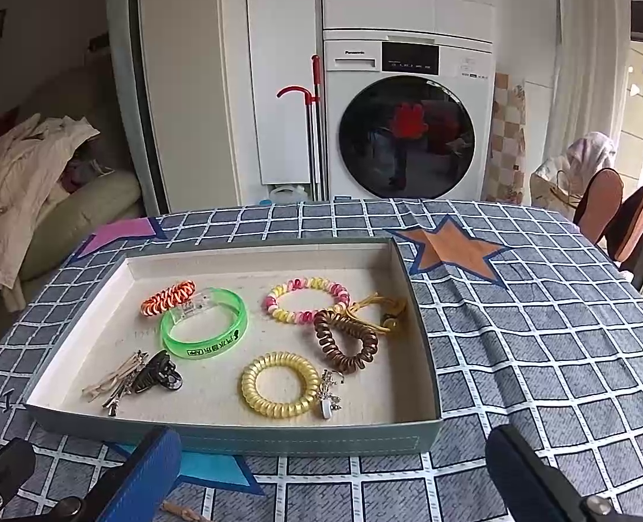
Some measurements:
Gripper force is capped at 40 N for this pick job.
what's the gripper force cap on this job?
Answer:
The gripper force is capped at 40 N.
Give me the range from the camera to the tray at column 283, row 442.
Answer:
0.180 metres
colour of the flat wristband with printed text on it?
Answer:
bright green
Depth to the surface at column 80, row 284, please.
Answer:
0.387 metres
Is the surface at column 219, row 69 nearer to the point the photo was taken from than the surface at column 485, row 61? Return a boolean.
Answer:
True
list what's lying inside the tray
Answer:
red and white braided band, green wristband, beaded bracelet, mustard hair tie, brown coil band, yellow coil band with charms, small cluster of cords and metal charms
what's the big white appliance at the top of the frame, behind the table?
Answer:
front-loading washer or dryer
